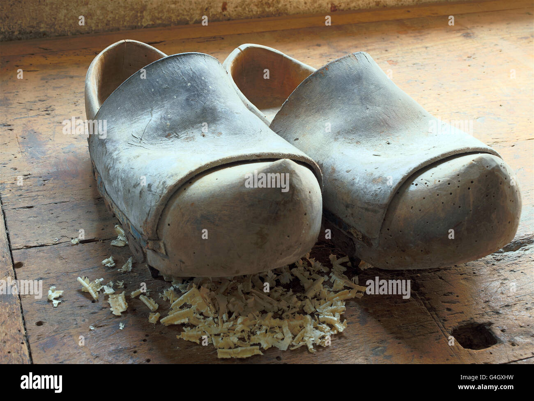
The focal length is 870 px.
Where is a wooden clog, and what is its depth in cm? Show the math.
Location: (384, 161)
Opposite edges: (234, 51), (497, 249)
Size in the image = sqrt((497 - 234)**2 + (249 - 51)**2) = 329 px
Physical size ~ 18.9 cm
Depth = focal length * physical size / size in the image = 870 * 18.9 / 329 = 50.0 cm
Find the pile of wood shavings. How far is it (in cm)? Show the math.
Location: (263, 308)
Opposite edges: (151, 320), (361, 296)
Size in the image = sqrt((361 - 151)**2 + (320 - 296)**2) = 211 px
Physical size ~ 11.8 cm
Depth = focal length * physical size / size in the image = 870 * 11.8 / 211 = 48.7 cm
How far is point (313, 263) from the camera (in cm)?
51.9
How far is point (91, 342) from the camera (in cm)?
45.9
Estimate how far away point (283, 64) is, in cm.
62.9
